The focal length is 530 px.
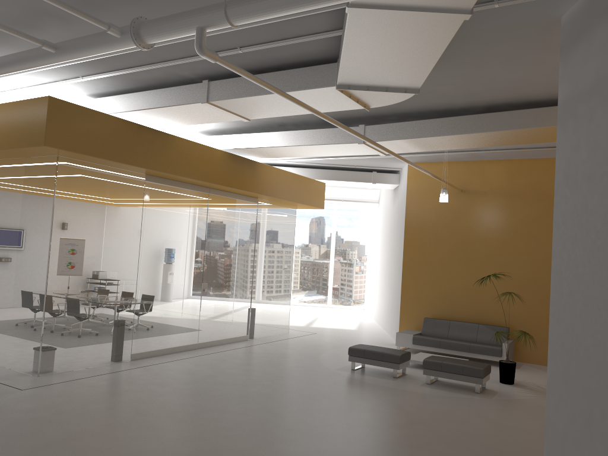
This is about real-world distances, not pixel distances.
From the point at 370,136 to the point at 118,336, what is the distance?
5.47m

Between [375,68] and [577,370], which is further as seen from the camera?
[375,68]

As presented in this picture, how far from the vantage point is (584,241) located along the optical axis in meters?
4.43

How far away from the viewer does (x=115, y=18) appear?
19.0 feet

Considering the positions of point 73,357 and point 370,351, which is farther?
point 370,351

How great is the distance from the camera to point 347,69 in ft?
19.1

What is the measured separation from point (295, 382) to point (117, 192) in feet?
14.1

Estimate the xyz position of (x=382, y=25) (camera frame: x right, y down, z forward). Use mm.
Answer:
(694, -1797, 4681)

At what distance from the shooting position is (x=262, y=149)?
10.3 m

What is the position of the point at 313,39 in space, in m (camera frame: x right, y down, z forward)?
(0.11, -2.13, 5.95)

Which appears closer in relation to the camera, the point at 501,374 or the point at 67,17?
the point at 67,17

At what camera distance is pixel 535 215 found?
1159cm

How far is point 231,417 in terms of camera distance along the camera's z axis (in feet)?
21.1

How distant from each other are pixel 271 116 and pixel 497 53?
11.1 feet

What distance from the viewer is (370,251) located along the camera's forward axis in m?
20.4

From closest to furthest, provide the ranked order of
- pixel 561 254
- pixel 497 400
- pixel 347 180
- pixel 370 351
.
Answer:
pixel 561 254 < pixel 497 400 < pixel 370 351 < pixel 347 180

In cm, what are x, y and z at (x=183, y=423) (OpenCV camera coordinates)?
(-139, 226, 609)

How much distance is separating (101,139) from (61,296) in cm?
246

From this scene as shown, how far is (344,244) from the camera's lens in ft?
69.5

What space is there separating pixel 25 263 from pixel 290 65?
503 cm

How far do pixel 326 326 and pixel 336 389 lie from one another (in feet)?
23.9

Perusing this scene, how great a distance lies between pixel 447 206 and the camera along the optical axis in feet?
41.3

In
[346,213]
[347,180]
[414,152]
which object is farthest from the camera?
[346,213]
